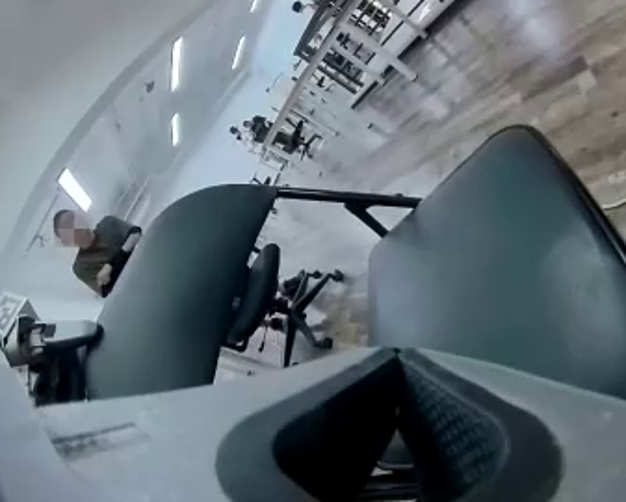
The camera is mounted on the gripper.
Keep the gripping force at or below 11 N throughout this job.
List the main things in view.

chairs, person, ceiling lights, tables, floor, gripper

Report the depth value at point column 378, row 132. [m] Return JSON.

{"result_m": 2.038}

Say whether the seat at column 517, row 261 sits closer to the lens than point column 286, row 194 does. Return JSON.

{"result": true}

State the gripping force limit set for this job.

11 N

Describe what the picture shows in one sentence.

A tilted wide-angle view of a bright room shows a dark padded chair up close, a person at the left, and more furniture on a wood-look floor.

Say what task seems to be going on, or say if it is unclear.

unclear; no object is visibly being handled

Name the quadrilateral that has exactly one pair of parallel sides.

a trapezoid (trapezium in British English)

